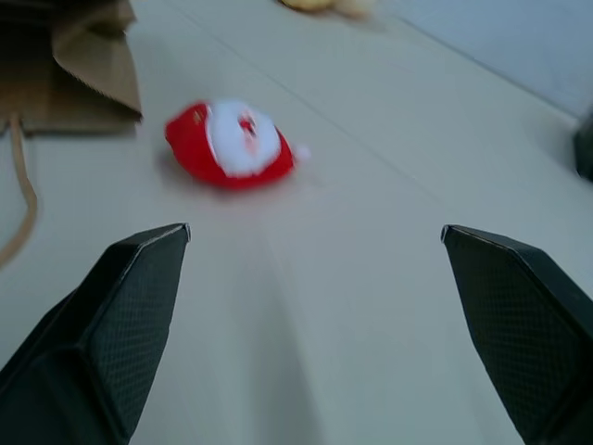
The extra depth of the spot at pixel (x=155, y=164) over the spot at pixel (x=167, y=236) is 14.7 cm.
From the lens, the spot at pixel (x=375, y=178) is about 31.2 cm away.
The direct distance between the spot at pixel (x=155, y=164) and the spot at pixel (x=375, y=178) works out to 17.6 cm.
